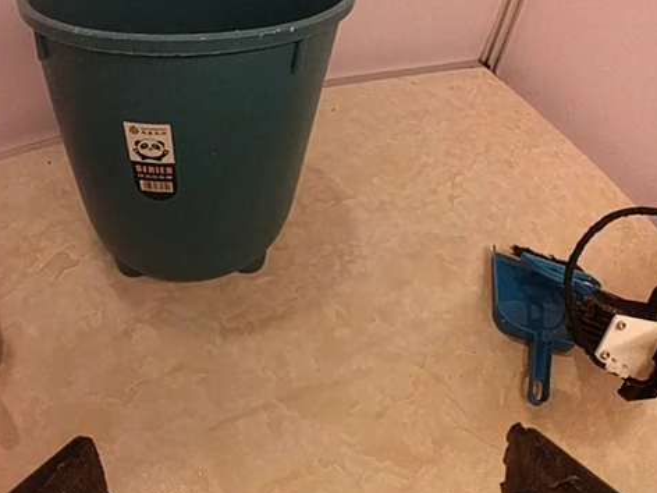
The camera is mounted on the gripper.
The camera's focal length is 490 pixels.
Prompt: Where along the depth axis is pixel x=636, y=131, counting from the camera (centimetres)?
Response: about 69.9 centimetres

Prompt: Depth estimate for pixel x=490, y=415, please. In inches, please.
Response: about 16.6 inches

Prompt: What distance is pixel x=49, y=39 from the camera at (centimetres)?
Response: about 23.7 centimetres

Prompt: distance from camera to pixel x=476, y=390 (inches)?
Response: about 17.2 inches

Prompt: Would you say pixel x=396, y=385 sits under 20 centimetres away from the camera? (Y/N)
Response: N

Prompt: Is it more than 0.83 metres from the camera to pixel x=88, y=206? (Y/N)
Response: N

